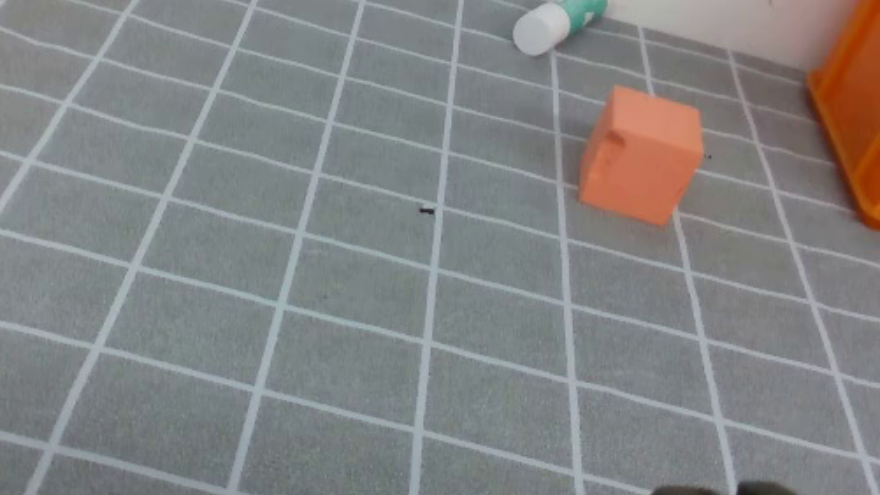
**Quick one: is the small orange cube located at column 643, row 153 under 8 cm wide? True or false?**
true

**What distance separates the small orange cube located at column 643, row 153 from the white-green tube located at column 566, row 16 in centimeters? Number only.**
15.0

